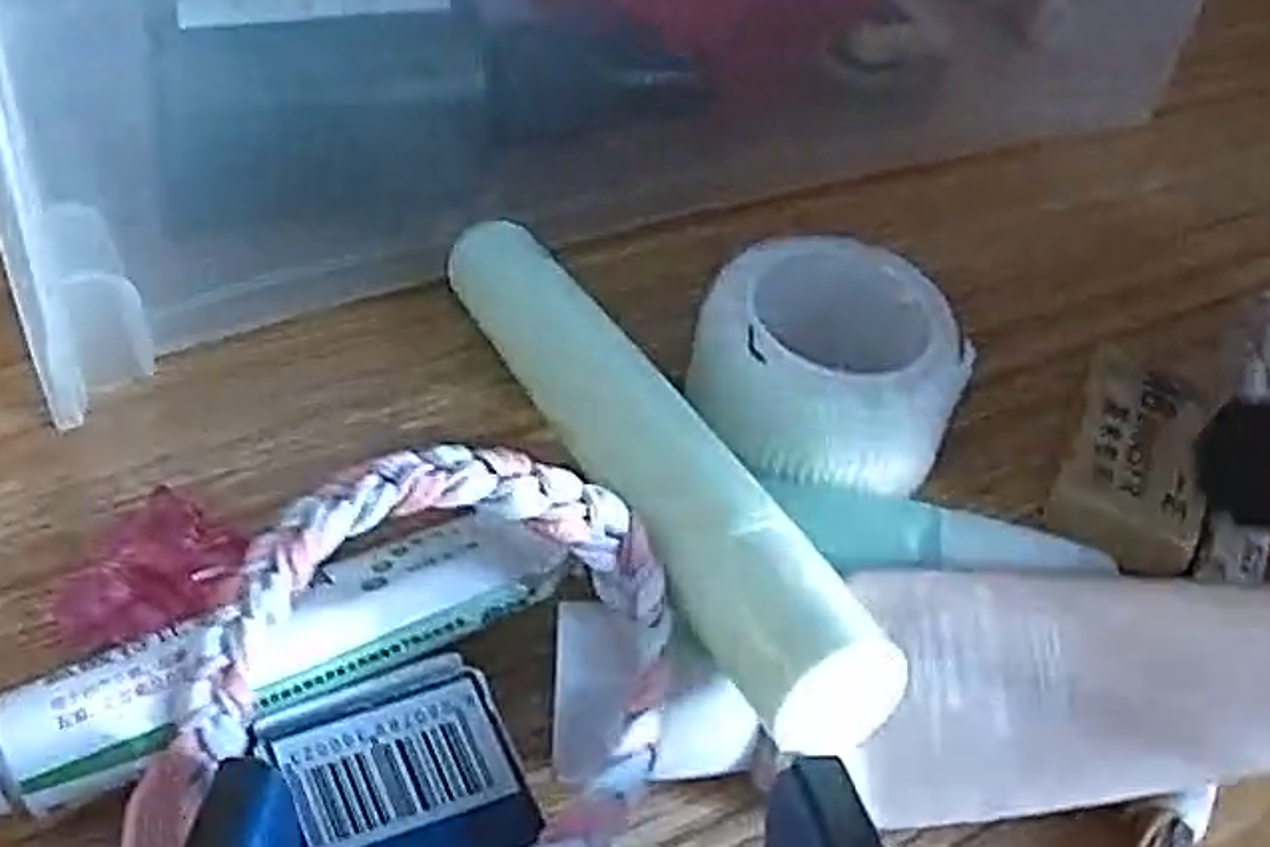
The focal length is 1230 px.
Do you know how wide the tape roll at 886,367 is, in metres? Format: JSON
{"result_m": 0.038}

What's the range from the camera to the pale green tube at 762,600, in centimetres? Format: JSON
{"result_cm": 12.0}

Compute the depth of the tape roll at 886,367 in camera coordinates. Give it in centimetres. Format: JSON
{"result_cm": 17.5}

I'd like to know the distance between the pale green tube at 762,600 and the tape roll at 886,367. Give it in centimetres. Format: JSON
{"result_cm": 6.8}

